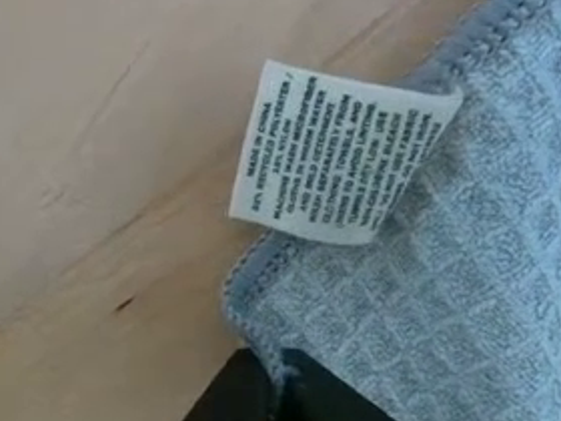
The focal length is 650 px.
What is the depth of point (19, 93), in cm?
10.7
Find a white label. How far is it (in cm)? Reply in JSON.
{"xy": [339, 153], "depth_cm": 9.8}
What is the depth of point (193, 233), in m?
0.11
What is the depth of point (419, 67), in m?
0.10
